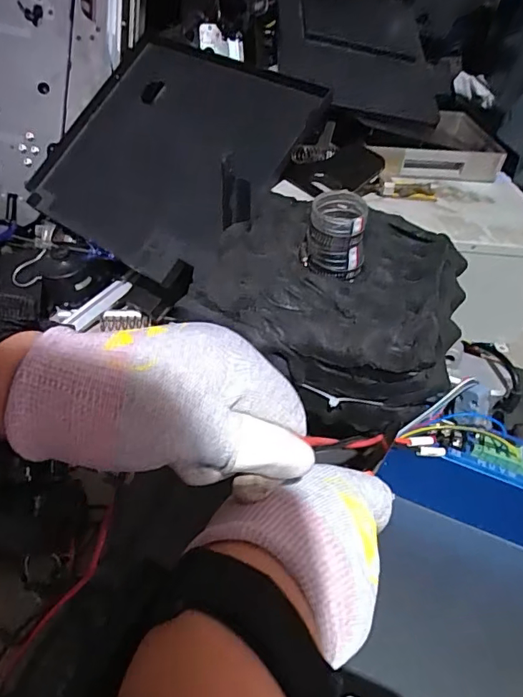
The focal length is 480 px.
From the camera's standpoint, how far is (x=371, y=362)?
33.5 cm

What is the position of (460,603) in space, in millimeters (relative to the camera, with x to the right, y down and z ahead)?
(156, 200, 379)

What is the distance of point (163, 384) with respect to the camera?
17.4 cm

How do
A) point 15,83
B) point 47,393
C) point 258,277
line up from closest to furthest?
point 47,393 → point 258,277 → point 15,83

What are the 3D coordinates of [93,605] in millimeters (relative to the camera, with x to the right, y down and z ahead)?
(-115, 177, 333)

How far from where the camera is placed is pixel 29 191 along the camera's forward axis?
0.848 m

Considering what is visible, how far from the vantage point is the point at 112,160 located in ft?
2.823

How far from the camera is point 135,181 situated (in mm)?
856

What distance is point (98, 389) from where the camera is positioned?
0.172 m

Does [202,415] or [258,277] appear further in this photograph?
[258,277]

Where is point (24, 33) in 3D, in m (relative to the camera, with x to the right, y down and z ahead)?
(-0.405, -0.540, 0.828)

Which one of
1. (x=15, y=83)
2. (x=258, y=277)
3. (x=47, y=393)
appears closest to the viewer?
(x=47, y=393)

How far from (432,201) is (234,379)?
0.660 metres

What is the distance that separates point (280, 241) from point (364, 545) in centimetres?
25.6

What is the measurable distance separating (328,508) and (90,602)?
21.3cm

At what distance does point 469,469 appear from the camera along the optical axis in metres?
0.370

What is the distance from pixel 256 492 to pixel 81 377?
88 mm

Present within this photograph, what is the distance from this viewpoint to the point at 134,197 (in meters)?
0.852

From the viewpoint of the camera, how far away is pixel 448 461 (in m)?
0.370

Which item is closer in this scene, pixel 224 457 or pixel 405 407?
pixel 224 457

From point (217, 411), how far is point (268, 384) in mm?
27

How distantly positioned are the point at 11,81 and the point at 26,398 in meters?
0.886

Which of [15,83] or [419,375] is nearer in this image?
[419,375]
